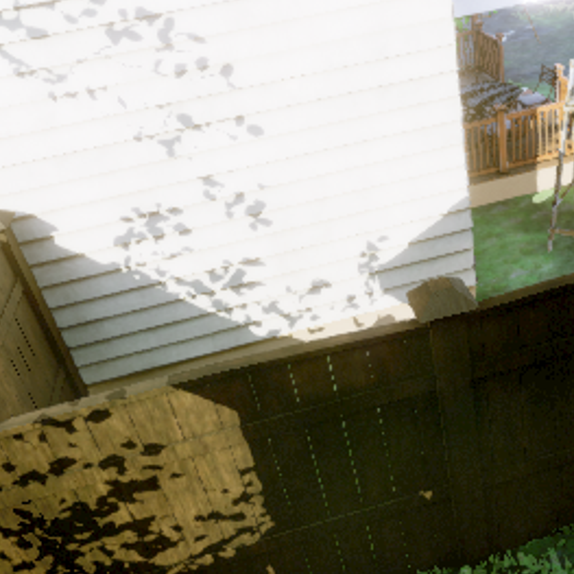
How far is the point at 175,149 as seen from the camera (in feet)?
21.7

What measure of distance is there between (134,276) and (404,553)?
3760mm

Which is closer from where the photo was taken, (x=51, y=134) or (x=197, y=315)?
(x=51, y=134)

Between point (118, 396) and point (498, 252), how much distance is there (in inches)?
241

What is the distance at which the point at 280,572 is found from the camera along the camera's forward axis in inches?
202

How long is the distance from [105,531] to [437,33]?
16.1ft

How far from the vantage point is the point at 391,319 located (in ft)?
25.9

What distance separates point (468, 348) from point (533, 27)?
14261mm

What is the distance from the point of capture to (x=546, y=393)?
4.58 m

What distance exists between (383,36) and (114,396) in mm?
4019

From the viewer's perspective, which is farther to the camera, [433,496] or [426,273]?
[426,273]

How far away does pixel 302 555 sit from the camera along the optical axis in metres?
5.07

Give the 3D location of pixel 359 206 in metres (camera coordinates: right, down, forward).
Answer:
(0.77, -0.84, 7.09)

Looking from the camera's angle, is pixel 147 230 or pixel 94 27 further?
pixel 147 230

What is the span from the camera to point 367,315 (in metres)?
7.83

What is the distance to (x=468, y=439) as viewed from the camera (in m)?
4.61

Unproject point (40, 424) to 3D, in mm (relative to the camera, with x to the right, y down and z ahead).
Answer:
(-1347, 761, 4186)

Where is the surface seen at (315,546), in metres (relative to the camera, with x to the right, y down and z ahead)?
(0.23, 1.83, 5.04)

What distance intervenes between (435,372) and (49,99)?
4145 millimetres

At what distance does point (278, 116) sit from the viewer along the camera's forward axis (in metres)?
6.54

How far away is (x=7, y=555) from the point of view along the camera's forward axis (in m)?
4.69

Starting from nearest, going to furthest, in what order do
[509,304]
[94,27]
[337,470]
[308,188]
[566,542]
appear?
[509,304] < [337,470] < [566,542] < [94,27] < [308,188]

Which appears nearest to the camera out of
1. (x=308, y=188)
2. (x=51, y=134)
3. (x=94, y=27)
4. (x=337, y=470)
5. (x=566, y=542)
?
(x=337, y=470)
